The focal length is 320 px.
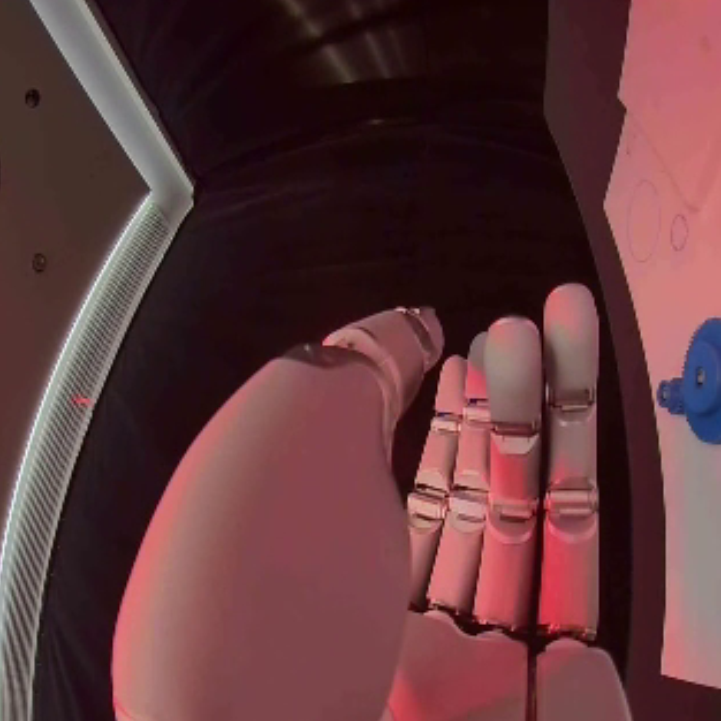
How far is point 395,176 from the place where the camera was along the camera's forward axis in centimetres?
106.8

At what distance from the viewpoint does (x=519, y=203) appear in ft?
2.77

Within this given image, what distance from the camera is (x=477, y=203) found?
2.940ft

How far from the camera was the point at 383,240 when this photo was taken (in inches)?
37.65

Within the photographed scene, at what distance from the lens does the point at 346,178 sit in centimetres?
115.7

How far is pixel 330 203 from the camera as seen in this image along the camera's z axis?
3.685 feet

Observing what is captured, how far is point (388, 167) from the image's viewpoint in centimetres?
110.1

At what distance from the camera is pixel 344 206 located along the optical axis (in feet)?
3.58
